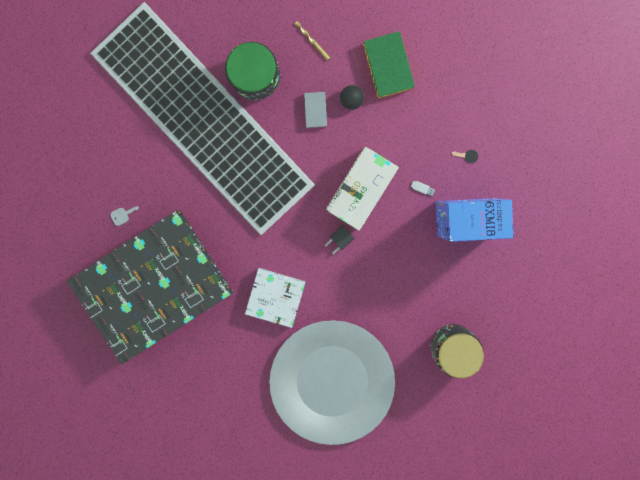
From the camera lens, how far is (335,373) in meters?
1.821

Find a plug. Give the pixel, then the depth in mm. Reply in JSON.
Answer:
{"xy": [340, 238], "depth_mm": 1790}

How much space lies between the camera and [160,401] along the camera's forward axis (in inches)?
71.99

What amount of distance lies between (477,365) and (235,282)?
1.465ft

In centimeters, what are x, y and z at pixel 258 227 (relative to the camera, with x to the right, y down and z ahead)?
(-10.8, -2.2, 179.7)

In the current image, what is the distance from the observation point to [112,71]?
178.2cm

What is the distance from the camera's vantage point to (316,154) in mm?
1804

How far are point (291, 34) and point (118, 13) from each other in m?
0.305

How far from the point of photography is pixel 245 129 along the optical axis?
1.785 m

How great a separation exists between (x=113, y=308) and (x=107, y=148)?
28.3 centimetres

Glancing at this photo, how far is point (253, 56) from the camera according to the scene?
5.443ft

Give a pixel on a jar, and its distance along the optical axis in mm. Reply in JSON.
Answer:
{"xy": [457, 351], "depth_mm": 1714}

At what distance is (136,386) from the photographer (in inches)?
71.93

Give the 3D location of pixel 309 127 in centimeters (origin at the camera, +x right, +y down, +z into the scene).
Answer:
(-1.8, -19.7, 179.1)

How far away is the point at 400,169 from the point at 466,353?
0.343 m

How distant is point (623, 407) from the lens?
182.8cm
